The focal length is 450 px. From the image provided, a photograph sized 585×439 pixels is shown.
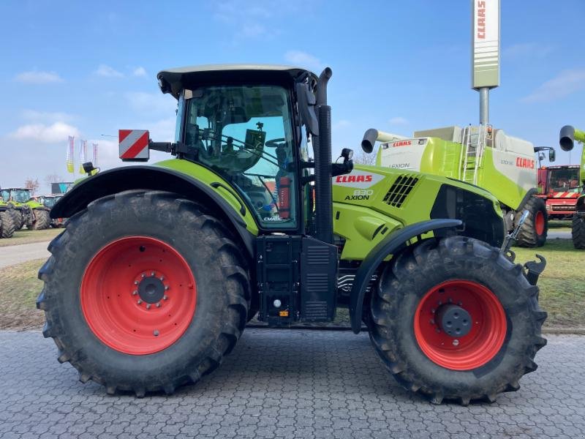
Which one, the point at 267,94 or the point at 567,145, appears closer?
the point at 267,94

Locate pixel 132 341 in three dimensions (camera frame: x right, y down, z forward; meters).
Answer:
(-1.17, 0.89, 3.31)

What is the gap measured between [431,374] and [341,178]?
186 cm

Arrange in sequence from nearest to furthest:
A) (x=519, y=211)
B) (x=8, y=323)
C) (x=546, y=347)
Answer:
(x=546, y=347) < (x=8, y=323) < (x=519, y=211)

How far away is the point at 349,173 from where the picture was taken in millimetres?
3822

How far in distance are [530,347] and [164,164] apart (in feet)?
9.62

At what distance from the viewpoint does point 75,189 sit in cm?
334

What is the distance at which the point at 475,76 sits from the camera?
19.0 meters

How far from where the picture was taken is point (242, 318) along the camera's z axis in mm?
3193

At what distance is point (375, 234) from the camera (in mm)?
3818

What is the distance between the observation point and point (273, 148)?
3.55 metres

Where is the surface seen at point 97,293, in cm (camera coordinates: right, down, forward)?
(-145, 55, 337)

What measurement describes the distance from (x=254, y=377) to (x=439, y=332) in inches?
57.7

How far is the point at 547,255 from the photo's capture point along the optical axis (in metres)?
10.4

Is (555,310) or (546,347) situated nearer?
(546,347)

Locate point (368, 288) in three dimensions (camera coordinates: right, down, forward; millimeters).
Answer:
(612, 554, 3639)

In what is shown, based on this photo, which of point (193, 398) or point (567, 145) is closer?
point (193, 398)

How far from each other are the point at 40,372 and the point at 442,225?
3378 mm

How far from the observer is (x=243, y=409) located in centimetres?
302

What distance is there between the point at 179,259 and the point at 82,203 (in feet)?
3.20

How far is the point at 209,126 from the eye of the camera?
143 inches

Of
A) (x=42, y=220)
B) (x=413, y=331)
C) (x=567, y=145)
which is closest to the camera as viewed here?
(x=413, y=331)

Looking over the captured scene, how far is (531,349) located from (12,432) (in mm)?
3357
